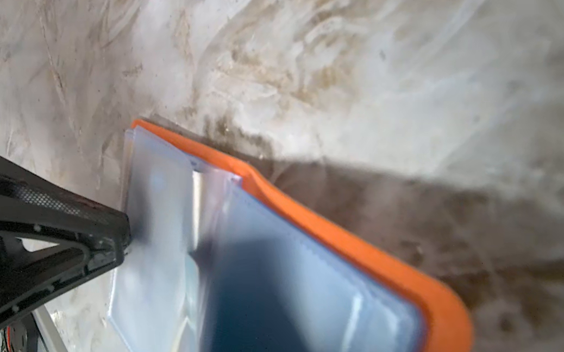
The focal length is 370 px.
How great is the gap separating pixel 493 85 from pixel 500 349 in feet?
0.16

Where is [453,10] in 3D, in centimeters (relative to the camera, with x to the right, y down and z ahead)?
(3.3, -3.1, 8.4)

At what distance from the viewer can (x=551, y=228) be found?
0.08 metres

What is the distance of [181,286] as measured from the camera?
12.8 cm

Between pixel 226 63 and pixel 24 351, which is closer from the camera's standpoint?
pixel 226 63

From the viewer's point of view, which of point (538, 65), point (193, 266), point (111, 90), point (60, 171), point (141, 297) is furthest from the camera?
point (60, 171)

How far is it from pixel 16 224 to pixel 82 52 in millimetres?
115

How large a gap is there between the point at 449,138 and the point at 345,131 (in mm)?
23

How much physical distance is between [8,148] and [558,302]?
1.316 ft

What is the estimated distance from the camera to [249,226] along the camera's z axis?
3.93 inches

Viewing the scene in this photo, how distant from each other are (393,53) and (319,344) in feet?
0.21

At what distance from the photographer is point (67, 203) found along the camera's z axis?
133 millimetres

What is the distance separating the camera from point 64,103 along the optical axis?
0.706 ft

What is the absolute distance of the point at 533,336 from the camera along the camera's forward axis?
80 millimetres

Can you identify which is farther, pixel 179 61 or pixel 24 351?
pixel 24 351

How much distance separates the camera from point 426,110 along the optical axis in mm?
88

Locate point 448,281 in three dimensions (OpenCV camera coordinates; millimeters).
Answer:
(34, 21, 88)

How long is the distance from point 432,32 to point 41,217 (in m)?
0.13

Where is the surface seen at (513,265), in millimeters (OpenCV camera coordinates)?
(42, 16, 81)

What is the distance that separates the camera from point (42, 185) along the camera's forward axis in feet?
0.44

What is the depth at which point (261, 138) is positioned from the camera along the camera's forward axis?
0.12 meters

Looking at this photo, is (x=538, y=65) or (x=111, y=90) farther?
(x=111, y=90)

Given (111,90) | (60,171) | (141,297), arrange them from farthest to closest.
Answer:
(60,171) → (111,90) → (141,297)
